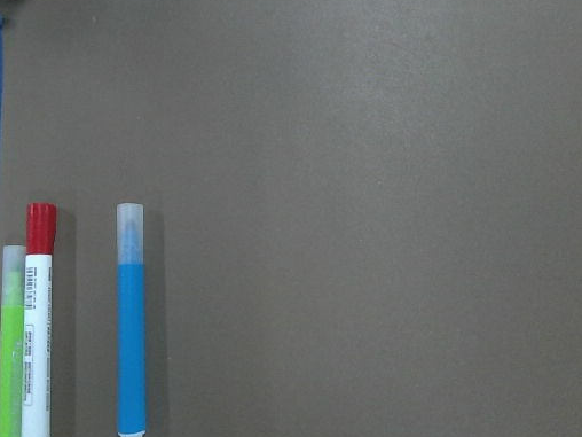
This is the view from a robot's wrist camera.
The estimated length of the red cap @ (x=41, y=212) is 0.030m.
In camera coordinates, the red cap @ (x=41, y=212) has a depth of 0.317m.
